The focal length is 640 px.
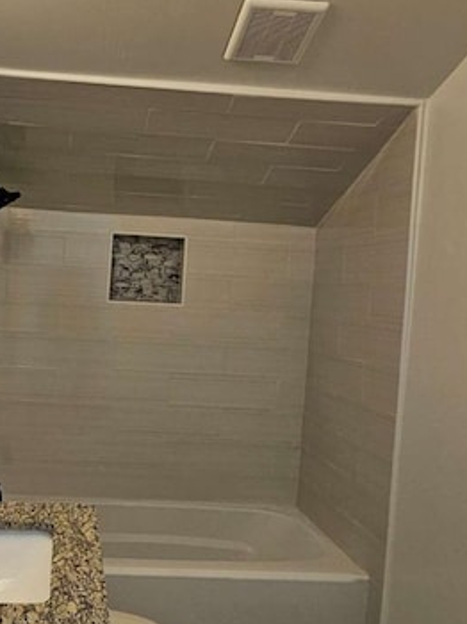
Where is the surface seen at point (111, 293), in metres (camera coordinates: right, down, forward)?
(-0.61, -0.09, 3.06)

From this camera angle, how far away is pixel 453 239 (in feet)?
6.97

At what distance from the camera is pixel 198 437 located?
317cm

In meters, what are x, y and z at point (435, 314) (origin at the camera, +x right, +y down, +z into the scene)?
(0.61, 0.02, 2.18)

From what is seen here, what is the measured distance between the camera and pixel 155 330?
3.11 meters

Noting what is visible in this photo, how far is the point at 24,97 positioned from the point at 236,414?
1.79 metres

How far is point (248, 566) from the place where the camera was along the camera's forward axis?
2.36 m

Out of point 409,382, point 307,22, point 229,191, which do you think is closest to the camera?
point 307,22

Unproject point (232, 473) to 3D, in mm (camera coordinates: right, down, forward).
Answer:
(-30, 815, 3218)

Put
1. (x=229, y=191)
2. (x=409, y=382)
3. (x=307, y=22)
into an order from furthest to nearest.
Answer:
(x=229, y=191)
(x=409, y=382)
(x=307, y=22)

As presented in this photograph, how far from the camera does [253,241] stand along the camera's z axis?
3.21 m

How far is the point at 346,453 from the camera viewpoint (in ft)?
8.96

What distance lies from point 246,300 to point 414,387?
1117 mm

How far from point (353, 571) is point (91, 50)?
2033mm

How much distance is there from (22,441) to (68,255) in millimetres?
932

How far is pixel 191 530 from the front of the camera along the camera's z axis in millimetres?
3098

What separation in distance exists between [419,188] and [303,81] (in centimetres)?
53

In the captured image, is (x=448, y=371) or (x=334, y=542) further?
(x=334, y=542)

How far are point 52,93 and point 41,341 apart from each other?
4.03 ft

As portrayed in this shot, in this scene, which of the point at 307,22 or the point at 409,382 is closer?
the point at 307,22

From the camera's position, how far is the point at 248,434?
3.23 meters

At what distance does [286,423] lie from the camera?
3264mm

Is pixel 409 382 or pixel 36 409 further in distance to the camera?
pixel 36 409
